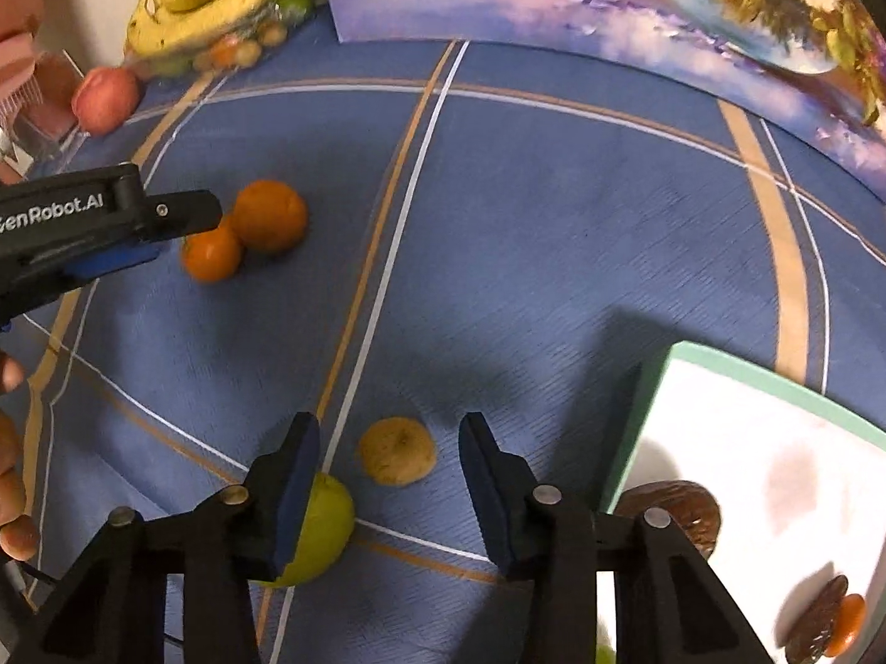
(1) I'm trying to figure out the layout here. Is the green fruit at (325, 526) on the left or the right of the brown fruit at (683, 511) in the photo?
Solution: left
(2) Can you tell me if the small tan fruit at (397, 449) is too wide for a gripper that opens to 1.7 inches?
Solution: no
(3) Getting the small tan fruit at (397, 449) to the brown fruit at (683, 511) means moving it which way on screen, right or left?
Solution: right
